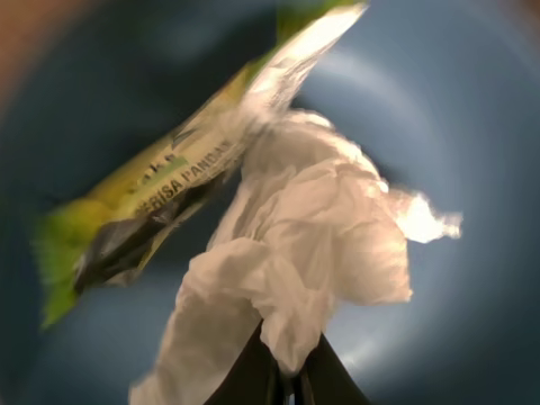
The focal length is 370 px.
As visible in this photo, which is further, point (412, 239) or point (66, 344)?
point (412, 239)

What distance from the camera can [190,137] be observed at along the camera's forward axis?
117mm

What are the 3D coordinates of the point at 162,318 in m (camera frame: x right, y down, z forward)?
(-0.043, 0.047, 0.148)

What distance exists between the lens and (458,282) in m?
0.145

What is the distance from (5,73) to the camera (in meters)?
0.158

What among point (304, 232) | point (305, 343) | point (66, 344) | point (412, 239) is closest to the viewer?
point (305, 343)

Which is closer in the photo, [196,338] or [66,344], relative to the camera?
[196,338]

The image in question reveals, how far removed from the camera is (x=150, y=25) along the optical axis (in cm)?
13.3

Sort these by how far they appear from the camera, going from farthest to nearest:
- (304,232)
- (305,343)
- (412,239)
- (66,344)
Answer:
(412,239) → (66,344) → (304,232) → (305,343)

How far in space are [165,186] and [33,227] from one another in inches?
2.03

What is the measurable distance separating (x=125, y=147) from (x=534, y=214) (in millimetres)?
154

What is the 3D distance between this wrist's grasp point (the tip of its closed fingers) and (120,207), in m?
0.067

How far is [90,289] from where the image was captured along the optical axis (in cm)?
13.7

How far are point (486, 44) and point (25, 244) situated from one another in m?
0.169

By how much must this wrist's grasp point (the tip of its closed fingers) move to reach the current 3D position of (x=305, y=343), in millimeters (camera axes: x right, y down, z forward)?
(4, -5, -21)

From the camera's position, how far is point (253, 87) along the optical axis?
0.116 metres

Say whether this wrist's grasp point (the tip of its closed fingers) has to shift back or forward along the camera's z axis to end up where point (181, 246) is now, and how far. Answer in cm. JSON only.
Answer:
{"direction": "forward", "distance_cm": 5.0}

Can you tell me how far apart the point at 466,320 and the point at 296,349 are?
99 mm

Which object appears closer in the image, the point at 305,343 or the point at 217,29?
the point at 305,343

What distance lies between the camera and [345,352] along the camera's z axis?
0.492 ft

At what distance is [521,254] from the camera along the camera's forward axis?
0.129 metres

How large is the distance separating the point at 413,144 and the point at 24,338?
0.522 ft

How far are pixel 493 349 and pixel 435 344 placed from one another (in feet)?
0.068

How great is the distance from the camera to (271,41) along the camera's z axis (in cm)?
14.5

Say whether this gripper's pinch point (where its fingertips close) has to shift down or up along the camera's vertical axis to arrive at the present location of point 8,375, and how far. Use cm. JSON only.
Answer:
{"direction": "down", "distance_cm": 1.8}

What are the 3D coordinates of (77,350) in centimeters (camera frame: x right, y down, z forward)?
(-6.8, 5.2, 13.0)

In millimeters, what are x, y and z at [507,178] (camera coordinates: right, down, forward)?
(88, -9, 132)
